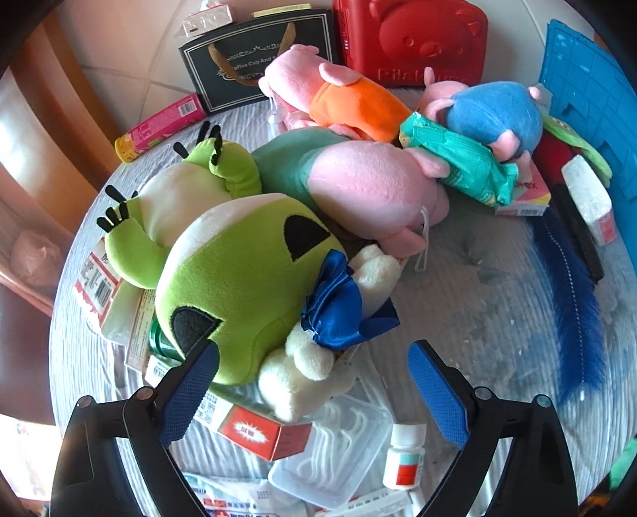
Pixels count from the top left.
Let me know the depth of pixel (194, 196). Tell me briefly.
Roughly 16.6 cm from the viewpoint.
From where the camera stands, is pixel (234, 192) or pixel (374, 284) closer? Tell me briefly.
Pixel (374, 284) is closest.
Pixel (439, 278) is how far from the camera? Tell me briefly.
Estimated at 20.2 cm.
Need depth of pixel (179, 396) from the camera. Tell me briefly.
7.0 cm from the camera.
For pixel (214, 337) and pixel (231, 86), which is farther from the camera? Tell me briefly.
My answer is pixel (231, 86).
